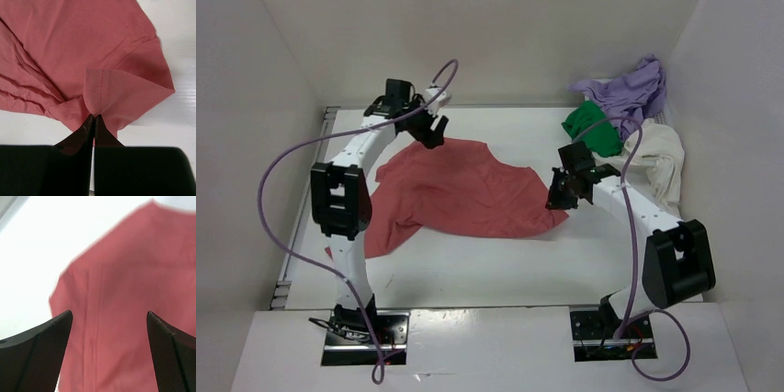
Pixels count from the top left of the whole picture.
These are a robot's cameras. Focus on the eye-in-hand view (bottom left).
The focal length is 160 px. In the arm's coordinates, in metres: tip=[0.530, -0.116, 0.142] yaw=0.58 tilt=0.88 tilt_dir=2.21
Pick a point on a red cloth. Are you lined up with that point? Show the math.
Red cloth: at (147, 269)
Where the gripper would land if lowered straight down: (117, 304)
Offset right in the image ~ 0.050 m
Offset up in the image ~ 0.059 m
Image right, in the arm's axes = (cos(yaw), sin(yaw)) = (cos(0.58), sin(0.58)) = (0.836, 0.548)
Image up, in the arm's axes = (-sin(yaw), cos(yaw)) = (-0.548, 0.836)
Move = offset right * image right + offset up * image up = 0.050 * (0.836, 0.548) + 0.059 * (-0.548, 0.836) = (0.009, 0.077) m
Goal = tip + move = (0.530, -0.116) + (0.009, 0.077) = (0.539, -0.039) m
Distance to move = sqrt(0.009**2 + 0.077**2) = 0.078 m
Lined up (within 0.02 m)? 0.078 >= 0.02, so no
